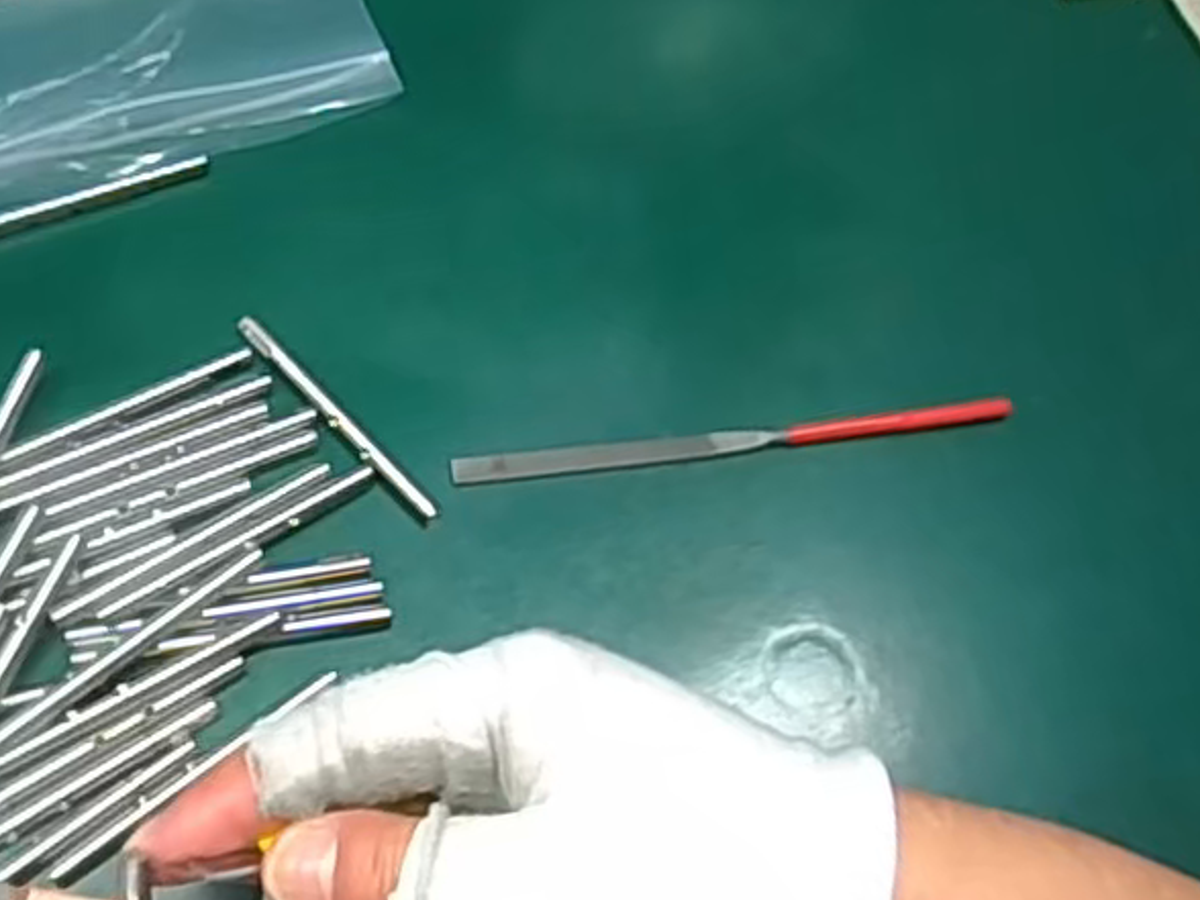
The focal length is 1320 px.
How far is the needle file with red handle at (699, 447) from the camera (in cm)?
36.6
